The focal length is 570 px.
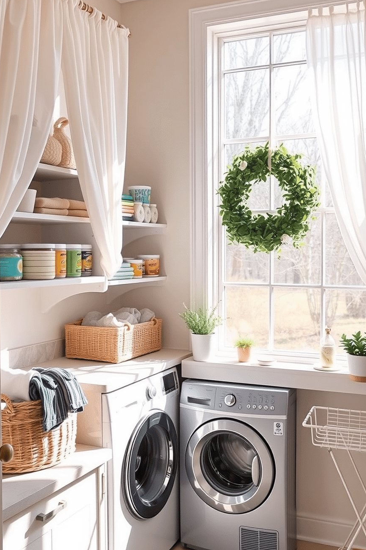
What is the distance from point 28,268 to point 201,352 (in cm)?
107

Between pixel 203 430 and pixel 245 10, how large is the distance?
2170 mm

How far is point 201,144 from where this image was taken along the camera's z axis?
123 inches

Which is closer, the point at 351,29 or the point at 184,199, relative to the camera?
the point at 351,29

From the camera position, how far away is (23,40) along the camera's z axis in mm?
2157

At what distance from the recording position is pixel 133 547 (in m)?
2.53

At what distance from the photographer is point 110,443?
238 cm

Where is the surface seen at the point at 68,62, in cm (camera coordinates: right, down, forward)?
(-48, -90, 245)

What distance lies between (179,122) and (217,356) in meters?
1.32

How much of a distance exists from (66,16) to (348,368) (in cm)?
201

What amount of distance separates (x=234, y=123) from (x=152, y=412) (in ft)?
5.35

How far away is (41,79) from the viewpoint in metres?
2.28

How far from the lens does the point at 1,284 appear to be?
6.97 ft

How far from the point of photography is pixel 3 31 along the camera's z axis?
81.2 inches

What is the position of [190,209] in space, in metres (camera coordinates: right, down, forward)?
(0.04, -0.36, 3.16)

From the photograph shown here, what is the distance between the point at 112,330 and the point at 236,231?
82 centimetres

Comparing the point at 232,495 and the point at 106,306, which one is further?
the point at 106,306

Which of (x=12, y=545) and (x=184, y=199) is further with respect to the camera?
(x=184, y=199)

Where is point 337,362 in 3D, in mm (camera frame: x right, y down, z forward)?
(800, 452, 2934)

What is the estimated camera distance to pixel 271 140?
311 centimetres

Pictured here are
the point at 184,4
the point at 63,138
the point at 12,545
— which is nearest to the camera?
the point at 12,545

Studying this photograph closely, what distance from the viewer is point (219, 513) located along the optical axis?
2.83 meters

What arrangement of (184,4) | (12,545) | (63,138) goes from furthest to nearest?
(184,4), (63,138), (12,545)
